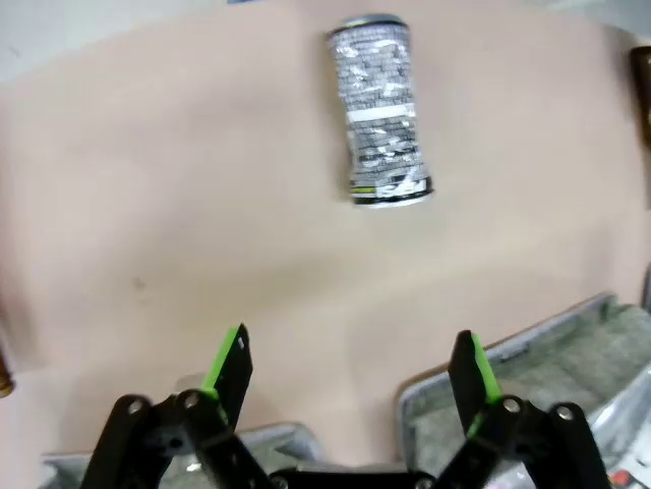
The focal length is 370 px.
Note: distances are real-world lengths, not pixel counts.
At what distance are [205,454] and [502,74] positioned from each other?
315mm

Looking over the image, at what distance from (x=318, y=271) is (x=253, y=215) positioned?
2.13 inches

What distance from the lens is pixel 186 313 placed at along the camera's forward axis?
0.207 meters

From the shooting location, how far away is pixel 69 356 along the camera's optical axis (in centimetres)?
18.4

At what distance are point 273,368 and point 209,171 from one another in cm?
12.9

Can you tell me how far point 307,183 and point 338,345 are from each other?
109 millimetres

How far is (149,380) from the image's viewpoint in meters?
0.204

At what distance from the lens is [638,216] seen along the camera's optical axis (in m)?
0.347

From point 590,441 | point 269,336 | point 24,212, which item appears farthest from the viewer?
point 269,336

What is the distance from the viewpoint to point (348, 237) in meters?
0.234

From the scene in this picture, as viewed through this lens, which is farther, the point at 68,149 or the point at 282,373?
the point at 282,373

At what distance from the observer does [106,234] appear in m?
0.183

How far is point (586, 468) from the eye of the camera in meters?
0.062

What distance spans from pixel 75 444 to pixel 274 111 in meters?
0.257

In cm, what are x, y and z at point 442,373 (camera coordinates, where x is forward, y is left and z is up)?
(27.1, -9.9, -9.5)

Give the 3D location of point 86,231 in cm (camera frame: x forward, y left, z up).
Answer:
(17.8, 12.9, 1.2)

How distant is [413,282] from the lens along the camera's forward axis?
10.10 inches

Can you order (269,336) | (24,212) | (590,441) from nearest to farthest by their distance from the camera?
1. (590,441)
2. (24,212)
3. (269,336)

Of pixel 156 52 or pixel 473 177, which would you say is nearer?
pixel 156 52

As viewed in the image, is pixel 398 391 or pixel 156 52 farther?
pixel 398 391

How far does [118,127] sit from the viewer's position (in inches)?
6.85

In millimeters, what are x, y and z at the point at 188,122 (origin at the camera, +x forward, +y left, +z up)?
(188, 72, 72)

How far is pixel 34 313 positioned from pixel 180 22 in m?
0.190
